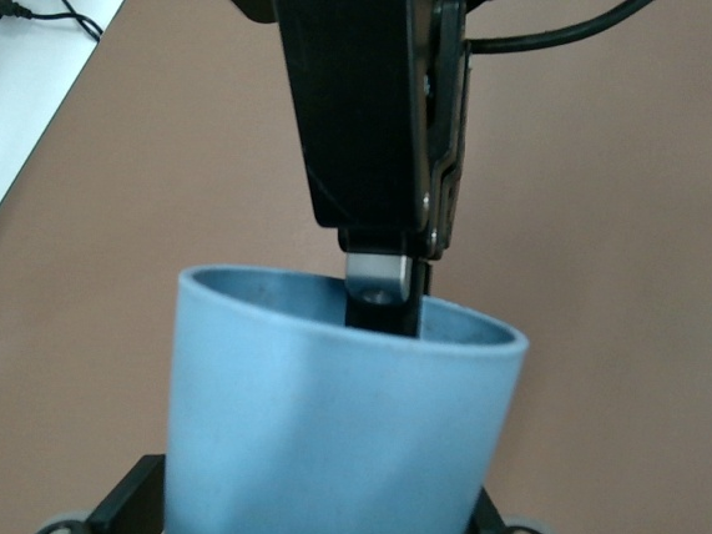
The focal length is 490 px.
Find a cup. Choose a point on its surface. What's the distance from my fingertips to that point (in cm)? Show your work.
Where the fingertips would meet: at (304, 487), depth ≈ 16.4 cm
Cup: at (332, 446), depth ≈ 9.8 cm
Forward = object depth − fingertip depth = 9.8 − 16.4 = -6.6 cm
Right of the fingertips ≈ 1.0 cm
Down from the fingertips ≈ -3.4 cm
Total distance = √(forward² + right² + down²) = √((-6.6)² + 1.0² + (-3.4)²) = 7.5 cm
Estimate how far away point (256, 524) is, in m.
0.105
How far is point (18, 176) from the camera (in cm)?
58.6
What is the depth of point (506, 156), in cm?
57.6
